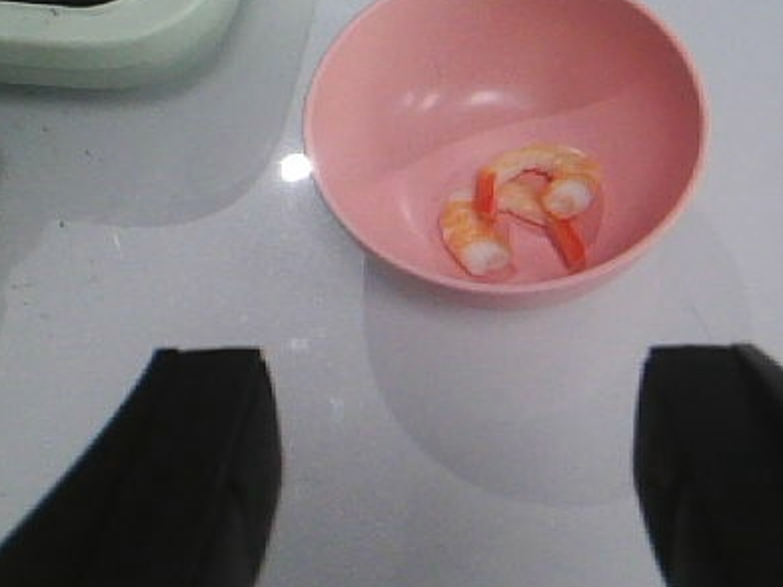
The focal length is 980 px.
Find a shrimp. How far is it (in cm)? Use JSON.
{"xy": [476, 244], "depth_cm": 35.1}
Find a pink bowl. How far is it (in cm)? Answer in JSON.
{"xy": [476, 60], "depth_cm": 37.4}
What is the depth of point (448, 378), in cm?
33.9
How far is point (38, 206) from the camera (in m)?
0.39
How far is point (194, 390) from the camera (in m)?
0.10
